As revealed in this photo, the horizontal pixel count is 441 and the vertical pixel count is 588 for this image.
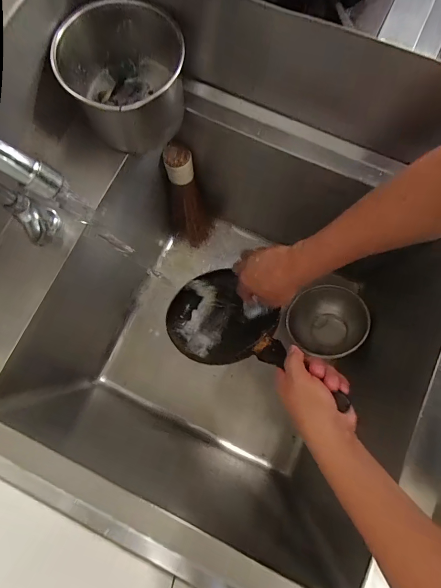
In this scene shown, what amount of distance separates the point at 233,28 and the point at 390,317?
651mm

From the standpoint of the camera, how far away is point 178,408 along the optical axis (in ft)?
2.368

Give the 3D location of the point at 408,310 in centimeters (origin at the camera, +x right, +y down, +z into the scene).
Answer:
(43.2, 3.7, 71.7)

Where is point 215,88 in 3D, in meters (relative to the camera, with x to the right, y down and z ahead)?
(-0.008, -0.309, 0.465)

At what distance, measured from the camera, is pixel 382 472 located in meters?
0.332

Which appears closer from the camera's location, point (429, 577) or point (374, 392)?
point (429, 577)

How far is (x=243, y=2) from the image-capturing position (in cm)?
33.4

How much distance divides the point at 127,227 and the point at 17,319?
369mm

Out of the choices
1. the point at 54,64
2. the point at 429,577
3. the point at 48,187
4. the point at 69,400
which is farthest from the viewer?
the point at 69,400

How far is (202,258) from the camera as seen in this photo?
2.610 feet

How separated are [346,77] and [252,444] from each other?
693 mm

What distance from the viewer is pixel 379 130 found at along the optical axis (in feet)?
1.366

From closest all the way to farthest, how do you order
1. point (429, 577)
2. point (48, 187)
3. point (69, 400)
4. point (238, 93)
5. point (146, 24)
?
1. point (48, 187)
2. point (429, 577)
3. point (146, 24)
4. point (238, 93)
5. point (69, 400)

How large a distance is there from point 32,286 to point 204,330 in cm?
55.1

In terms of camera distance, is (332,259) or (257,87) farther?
(257,87)

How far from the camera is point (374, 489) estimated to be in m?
0.314

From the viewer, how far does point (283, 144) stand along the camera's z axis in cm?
46.2

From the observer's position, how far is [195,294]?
23.55 inches

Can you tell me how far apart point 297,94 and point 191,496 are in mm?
576

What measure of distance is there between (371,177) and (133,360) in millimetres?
609

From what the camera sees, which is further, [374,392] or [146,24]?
[374,392]

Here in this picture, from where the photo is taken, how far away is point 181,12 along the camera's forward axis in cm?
38.1

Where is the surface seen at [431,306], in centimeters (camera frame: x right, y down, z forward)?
(46.7, 2.8, 69.3)
